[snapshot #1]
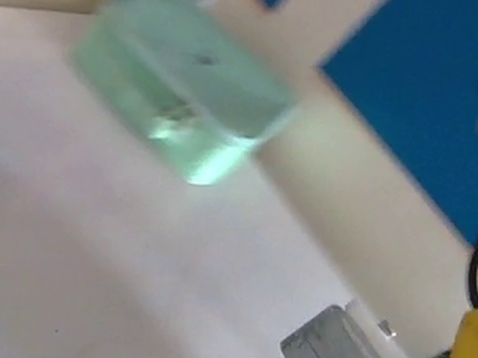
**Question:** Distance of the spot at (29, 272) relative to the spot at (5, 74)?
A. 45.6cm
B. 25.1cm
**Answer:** B

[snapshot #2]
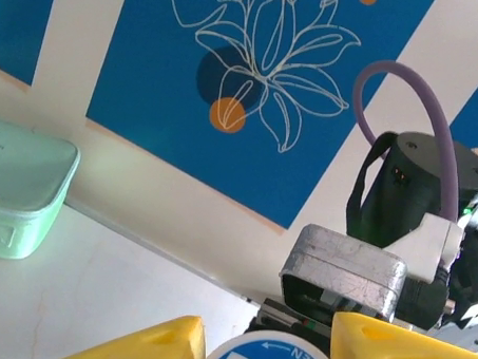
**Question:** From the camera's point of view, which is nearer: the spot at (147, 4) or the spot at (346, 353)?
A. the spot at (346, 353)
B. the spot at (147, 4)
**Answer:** A

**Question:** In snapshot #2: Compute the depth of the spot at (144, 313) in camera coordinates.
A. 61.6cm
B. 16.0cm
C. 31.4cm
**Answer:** A

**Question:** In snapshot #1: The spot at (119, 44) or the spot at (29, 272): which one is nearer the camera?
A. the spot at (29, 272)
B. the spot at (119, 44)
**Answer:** A

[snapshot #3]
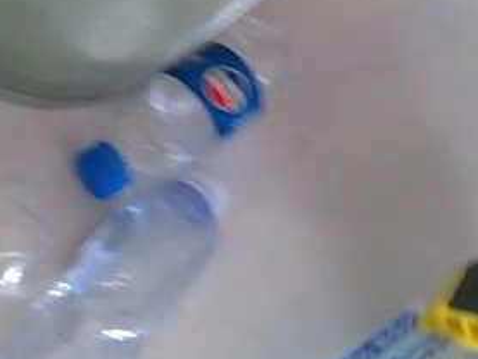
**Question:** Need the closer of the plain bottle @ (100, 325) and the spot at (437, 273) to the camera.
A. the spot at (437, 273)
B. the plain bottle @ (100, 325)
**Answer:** B

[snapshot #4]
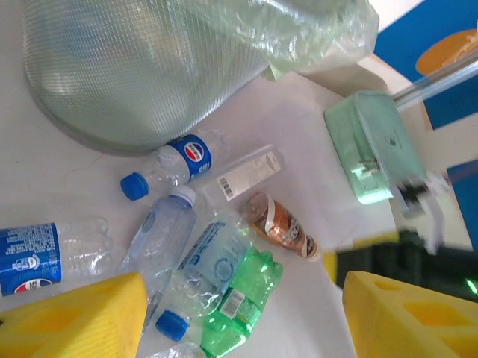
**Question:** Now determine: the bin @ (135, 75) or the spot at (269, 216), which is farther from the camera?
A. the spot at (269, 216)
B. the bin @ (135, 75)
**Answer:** A

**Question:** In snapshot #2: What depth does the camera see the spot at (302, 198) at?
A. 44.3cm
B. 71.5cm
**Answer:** B

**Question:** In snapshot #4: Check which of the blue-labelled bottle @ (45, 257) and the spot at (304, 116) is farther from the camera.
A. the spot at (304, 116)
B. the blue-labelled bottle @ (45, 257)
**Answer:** A

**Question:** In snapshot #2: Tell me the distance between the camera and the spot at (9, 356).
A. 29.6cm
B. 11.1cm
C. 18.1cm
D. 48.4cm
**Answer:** D

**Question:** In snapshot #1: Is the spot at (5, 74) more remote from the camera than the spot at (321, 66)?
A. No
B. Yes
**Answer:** A

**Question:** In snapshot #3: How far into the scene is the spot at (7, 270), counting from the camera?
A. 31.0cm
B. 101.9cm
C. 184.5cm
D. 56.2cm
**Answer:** A

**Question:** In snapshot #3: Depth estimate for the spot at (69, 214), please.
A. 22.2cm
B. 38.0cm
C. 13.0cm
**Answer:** B

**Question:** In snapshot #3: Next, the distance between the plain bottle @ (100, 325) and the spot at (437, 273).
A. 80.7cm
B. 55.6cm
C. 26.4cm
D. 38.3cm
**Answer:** C

